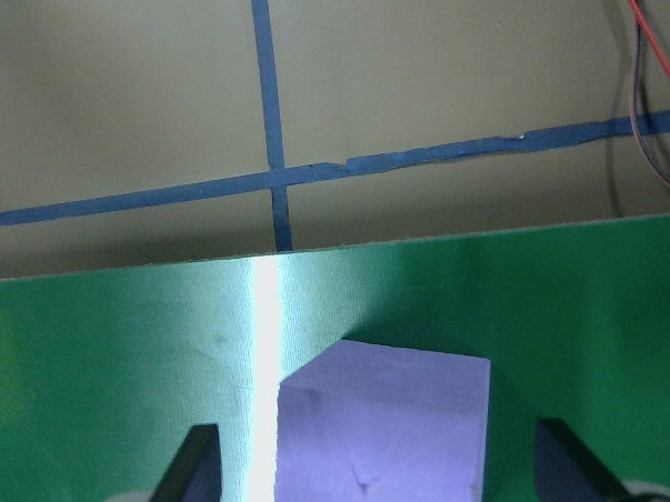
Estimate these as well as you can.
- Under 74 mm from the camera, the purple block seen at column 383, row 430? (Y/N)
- N
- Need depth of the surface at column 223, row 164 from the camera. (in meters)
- 0.302 m.
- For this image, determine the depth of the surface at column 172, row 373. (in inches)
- Roughly 9.2 in.
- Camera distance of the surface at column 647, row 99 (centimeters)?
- Roughly 22.9 cm.
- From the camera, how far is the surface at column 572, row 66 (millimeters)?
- Roughly 238 mm.
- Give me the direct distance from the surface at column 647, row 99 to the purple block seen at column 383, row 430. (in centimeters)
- Around 19.3 cm, point to point.
